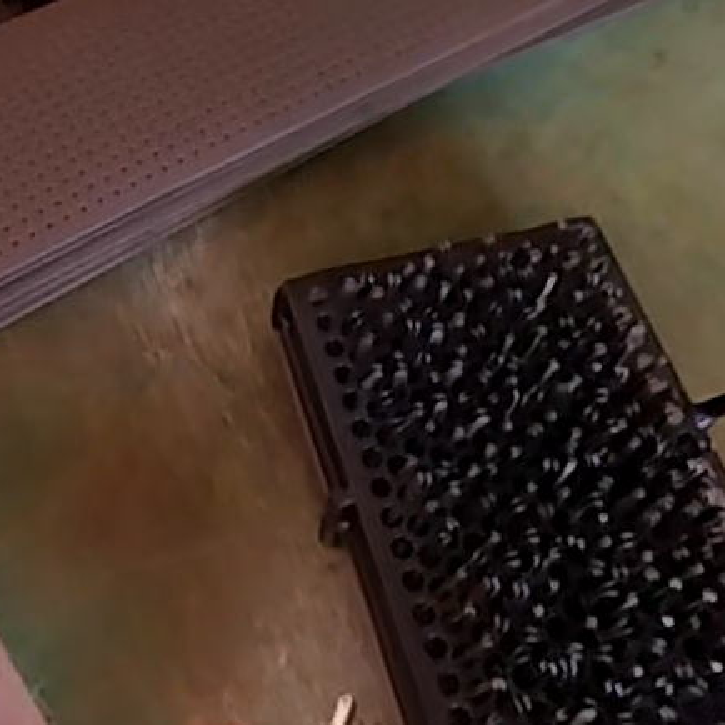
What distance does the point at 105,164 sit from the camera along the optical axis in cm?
48.1

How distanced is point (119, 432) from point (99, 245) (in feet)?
0.29

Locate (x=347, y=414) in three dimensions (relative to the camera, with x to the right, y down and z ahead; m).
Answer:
(-0.006, 0.020, 0.407)

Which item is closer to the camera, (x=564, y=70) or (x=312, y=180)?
(x=312, y=180)

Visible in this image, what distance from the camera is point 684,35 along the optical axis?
1.991 feet

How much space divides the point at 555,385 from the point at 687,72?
28.5cm

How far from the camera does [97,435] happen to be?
1.511 ft

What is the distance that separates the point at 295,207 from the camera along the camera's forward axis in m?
0.52

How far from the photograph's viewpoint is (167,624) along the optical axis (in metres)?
0.43

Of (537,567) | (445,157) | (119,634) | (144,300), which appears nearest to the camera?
(537,567)

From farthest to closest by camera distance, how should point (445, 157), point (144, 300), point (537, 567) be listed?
point (445, 157) → point (144, 300) → point (537, 567)

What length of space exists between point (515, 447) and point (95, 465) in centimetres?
18.6

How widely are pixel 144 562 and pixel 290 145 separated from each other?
0.21 metres

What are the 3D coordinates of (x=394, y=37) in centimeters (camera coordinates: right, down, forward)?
(1.7, -17.1, 53.3)

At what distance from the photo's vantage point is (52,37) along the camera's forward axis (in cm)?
50.7

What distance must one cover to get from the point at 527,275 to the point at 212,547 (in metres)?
0.17

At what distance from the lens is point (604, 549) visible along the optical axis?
0.38 m

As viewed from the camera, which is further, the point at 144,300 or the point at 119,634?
the point at 144,300

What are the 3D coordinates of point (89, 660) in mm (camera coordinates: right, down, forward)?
(-109, 118, 416)

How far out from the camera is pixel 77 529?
440mm

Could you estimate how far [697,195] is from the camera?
1.836 ft

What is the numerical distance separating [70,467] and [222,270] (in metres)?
0.12

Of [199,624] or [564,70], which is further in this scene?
[564,70]
